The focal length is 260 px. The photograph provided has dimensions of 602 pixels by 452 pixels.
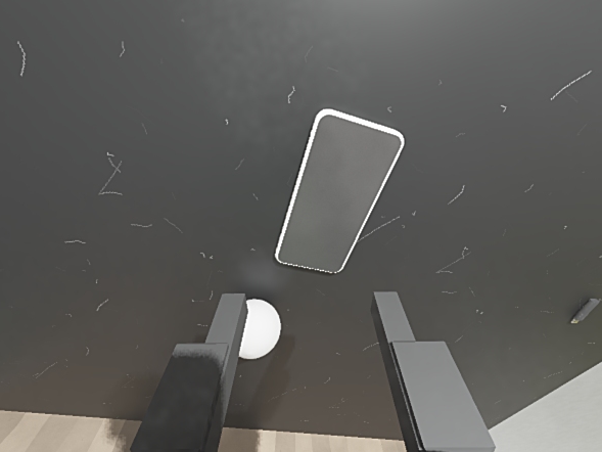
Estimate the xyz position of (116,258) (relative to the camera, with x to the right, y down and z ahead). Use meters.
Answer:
(-0.177, 0.030, 0.247)

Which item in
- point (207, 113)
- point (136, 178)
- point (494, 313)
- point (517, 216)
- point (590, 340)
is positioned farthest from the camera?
point (590, 340)

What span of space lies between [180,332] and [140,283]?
0.086 meters

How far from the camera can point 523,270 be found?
273 mm

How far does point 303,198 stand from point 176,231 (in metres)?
0.120

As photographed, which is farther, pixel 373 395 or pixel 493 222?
pixel 373 395

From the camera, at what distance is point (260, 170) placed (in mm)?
203

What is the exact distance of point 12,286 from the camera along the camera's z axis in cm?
26.3

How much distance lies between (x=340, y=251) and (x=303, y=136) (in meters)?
0.109

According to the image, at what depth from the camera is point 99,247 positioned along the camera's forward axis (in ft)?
0.787

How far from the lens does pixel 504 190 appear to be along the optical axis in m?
0.220

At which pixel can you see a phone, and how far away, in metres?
(335, 189), 0.205 metres

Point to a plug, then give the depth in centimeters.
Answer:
[585, 310], 30.6 centimeters

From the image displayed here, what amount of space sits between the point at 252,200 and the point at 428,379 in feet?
0.561

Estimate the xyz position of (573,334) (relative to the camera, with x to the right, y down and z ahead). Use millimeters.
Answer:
(371, 148, 343)

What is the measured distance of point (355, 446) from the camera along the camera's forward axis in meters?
0.526

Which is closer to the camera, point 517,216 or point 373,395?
point 517,216

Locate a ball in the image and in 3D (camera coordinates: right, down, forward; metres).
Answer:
(260,329), at (-0.039, 0.097, 0.242)

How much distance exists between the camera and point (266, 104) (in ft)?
0.582

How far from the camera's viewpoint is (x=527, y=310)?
31.1 centimetres
